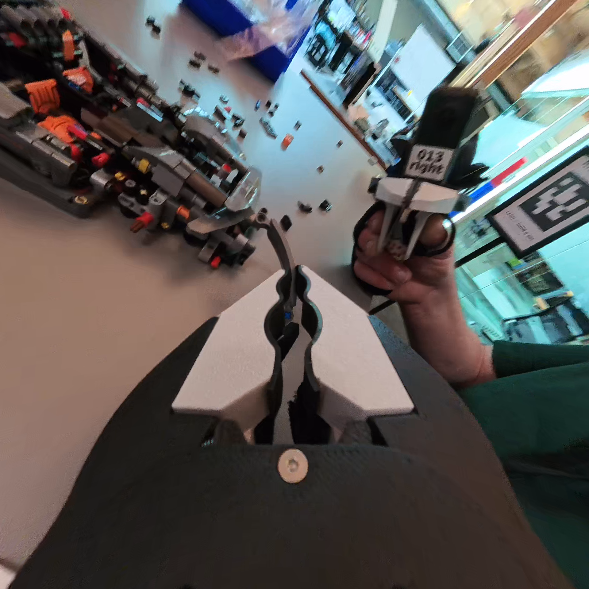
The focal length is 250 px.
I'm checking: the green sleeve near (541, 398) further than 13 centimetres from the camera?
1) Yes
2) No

1

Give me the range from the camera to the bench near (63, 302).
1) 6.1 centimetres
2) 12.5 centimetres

2

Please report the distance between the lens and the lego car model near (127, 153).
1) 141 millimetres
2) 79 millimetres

1

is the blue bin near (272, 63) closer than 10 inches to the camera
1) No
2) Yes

1

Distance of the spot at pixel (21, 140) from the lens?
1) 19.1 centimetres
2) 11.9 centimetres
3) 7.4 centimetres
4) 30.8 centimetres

2

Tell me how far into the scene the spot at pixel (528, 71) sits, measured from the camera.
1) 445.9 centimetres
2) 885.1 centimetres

1

